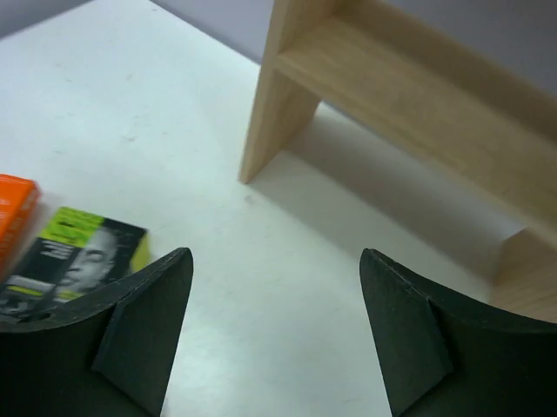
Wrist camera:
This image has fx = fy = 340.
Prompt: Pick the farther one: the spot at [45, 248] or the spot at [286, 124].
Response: the spot at [286, 124]

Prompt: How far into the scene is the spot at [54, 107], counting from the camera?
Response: about 49.6 cm

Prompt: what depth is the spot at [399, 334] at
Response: about 9.9 cm

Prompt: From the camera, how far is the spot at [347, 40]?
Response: about 35.2 cm

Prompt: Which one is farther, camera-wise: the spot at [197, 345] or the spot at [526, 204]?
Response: the spot at [197, 345]

